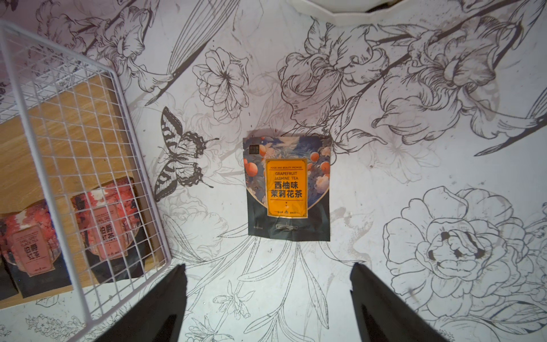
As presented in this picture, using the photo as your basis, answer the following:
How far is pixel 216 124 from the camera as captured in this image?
18.8 cm

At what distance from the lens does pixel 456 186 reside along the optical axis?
0.520ft

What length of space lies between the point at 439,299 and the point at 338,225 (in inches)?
4.01

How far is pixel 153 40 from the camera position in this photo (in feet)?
0.633

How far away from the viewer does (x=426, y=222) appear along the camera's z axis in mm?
164

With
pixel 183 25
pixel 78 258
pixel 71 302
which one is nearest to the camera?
pixel 183 25

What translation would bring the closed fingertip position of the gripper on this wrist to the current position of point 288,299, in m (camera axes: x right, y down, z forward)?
(0.019, 0.069, 0.092)

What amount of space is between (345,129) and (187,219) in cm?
17.5

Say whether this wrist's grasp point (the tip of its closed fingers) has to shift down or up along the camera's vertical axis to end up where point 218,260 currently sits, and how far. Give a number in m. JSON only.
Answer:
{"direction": "down", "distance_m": 0.038}

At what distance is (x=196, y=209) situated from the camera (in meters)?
0.198

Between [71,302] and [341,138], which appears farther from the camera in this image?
[71,302]

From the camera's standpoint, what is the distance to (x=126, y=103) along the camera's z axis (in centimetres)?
20.3

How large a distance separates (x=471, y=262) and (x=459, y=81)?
14.0cm

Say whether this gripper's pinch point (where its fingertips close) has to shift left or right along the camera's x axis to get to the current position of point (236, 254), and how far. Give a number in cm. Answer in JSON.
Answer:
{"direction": "left", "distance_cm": 3.3}

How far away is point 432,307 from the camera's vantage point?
0.167 m

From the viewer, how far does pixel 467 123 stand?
15.4 cm

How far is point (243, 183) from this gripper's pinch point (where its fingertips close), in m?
0.103

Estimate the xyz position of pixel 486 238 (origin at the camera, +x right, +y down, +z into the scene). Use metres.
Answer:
(0.179, 0.054, 0.157)

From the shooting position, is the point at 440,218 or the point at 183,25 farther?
the point at 183,25

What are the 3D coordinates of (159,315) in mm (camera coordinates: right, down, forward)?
(-42, 52, 73)

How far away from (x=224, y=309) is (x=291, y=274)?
81 mm

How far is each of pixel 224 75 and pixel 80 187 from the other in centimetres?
18.9

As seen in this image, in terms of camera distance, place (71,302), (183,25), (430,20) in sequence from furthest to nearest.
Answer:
(71,302), (183,25), (430,20)

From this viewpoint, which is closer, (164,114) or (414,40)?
(414,40)

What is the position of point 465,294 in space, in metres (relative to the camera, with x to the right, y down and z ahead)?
(0.167, 0.100, 0.163)

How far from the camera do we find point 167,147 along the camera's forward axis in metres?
0.198

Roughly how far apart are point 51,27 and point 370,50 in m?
0.335
